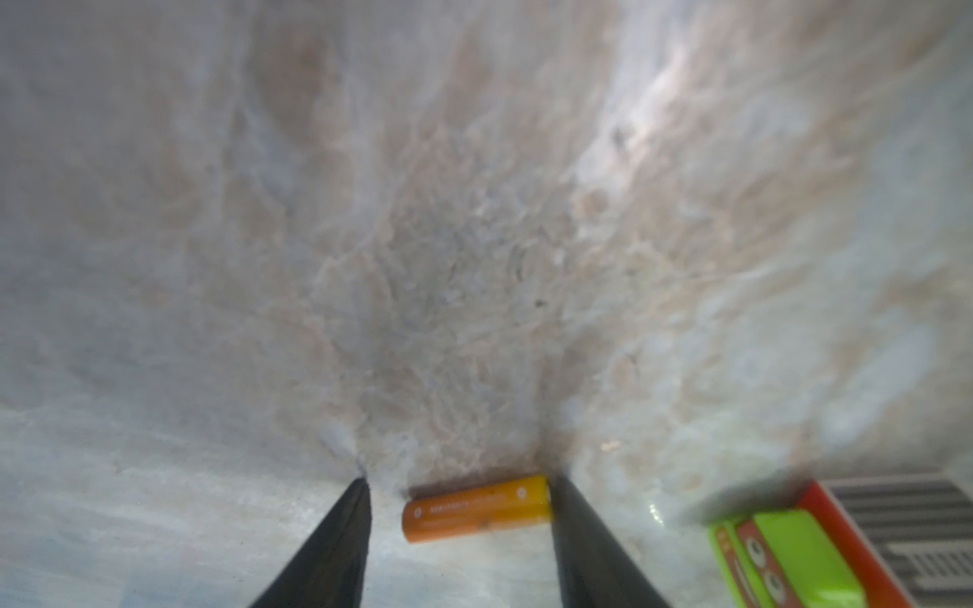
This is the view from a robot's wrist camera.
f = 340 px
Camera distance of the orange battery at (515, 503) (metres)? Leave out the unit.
0.089

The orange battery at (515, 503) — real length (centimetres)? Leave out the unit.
4.2

